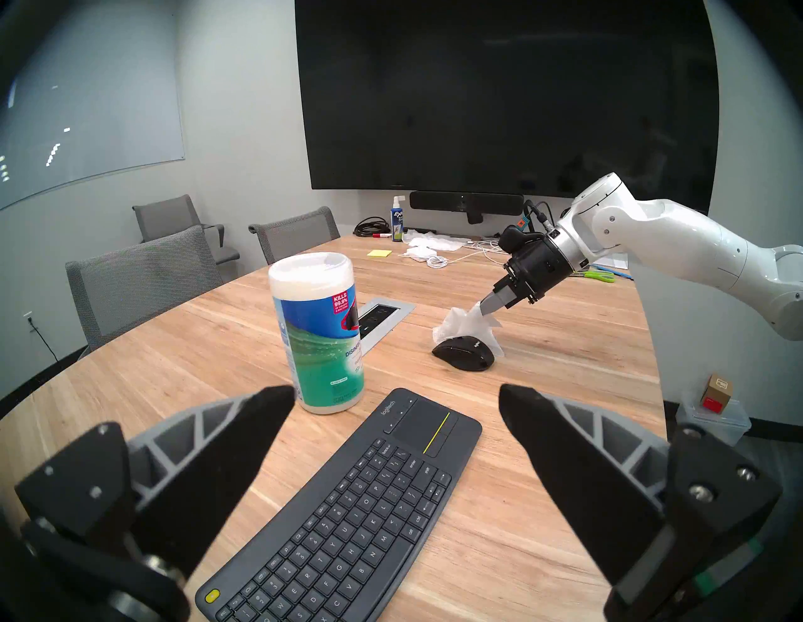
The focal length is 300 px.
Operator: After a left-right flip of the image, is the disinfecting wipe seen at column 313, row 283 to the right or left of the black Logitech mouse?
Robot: Right
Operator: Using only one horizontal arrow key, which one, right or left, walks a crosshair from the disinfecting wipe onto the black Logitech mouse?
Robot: Right
